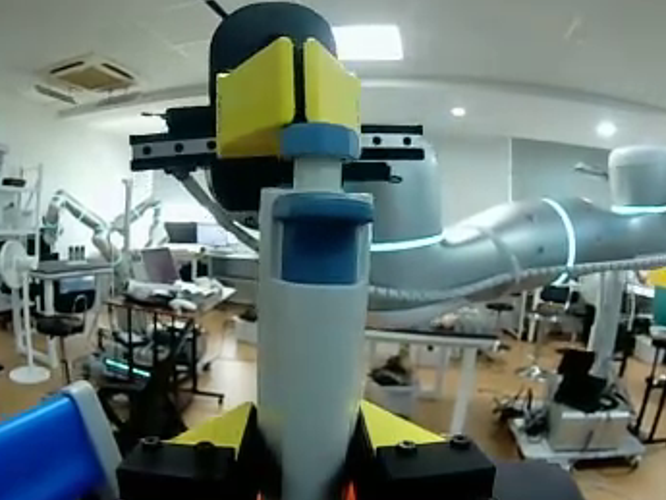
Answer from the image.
**Question:** Quick one: depth of the spot at pixel (186, 234)? Answer in a sentence.
**Answer:** It's roughly 5.65 metres from the lens.

**Question:** Along the viewing direction, how far away is the spot at pixel (553, 143)? Answer in a sentence.
**Answer:** The depth is 4.77 metres.

**Question:** Can you estimate how far the spot at pixel (128, 27) is from the spot at pixel (157, 66)? Tell me briefly.
**Answer:** Roughly 0.87 metres.

**Question:** Find the distance between the spot at pixel (553, 143) and the spot at pixel (186, 234). Tell me briefly.
**Answer:** Looks like 5.26 metres.

**Question:** How far away from the viewer does the spot at pixel (128, 27) sit? Answer in a sentence.
**Answer:** It's 2.50 metres away.

